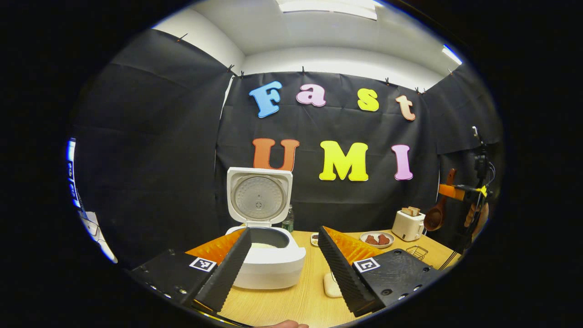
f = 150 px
point [203, 187] vs the plate at [375, 235] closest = the plate at [375, 235]
the toaster at [408, 225] z-depth = 498 mm
point [358, 254] distance from viewpoint = 81 mm
which nearer point [305, 162] or the cooker at [266, 255] = the cooker at [266, 255]
point [251, 119] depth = 1008 mm
direct distance point [251, 267]–the cooker at [266, 255] = 56 mm
point [298, 74] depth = 988 mm
point [251, 267] vs point [176, 108] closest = point [251, 267]
